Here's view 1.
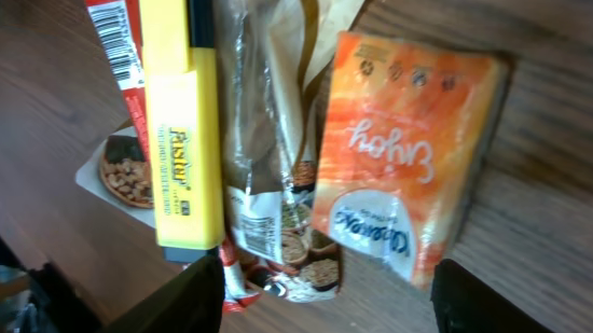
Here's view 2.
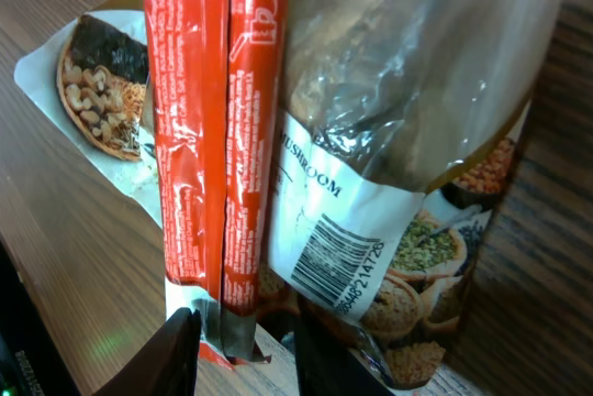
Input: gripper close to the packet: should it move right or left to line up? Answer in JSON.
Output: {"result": "right"}
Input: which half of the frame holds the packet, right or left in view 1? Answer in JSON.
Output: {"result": "right"}
